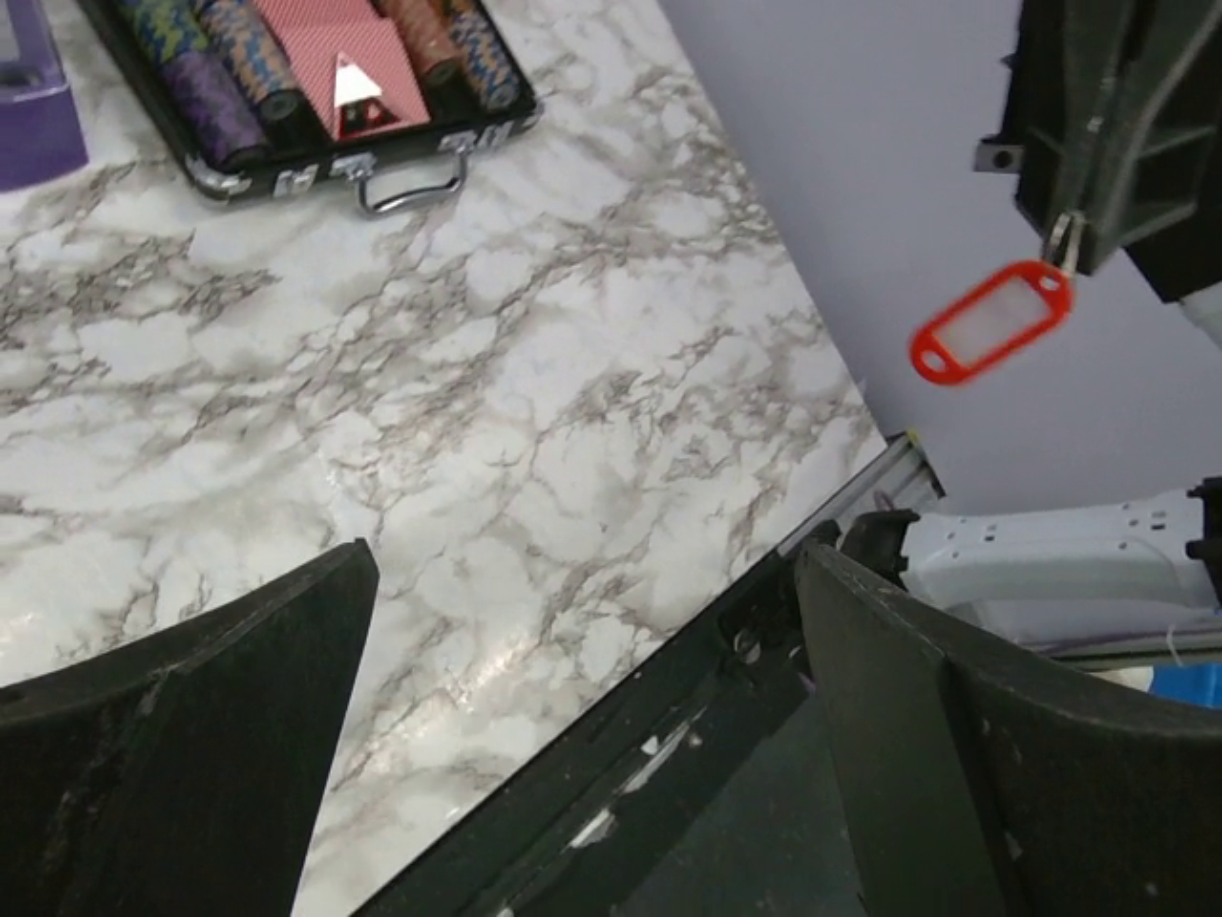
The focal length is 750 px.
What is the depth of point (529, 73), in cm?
69.9
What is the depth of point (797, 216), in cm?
88.2
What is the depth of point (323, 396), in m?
0.51
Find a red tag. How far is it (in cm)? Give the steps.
Pixel: (1024, 300)
Edges: (971, 291), (1013, 353)
Apparent span = √((1013 - 971)² + (353 - 291)²) = 75 px
Real span ≈ 2.1 cm
Depth = focal length × real span / apparent span = 750 × 2.1 / 75 = 21.0 cm
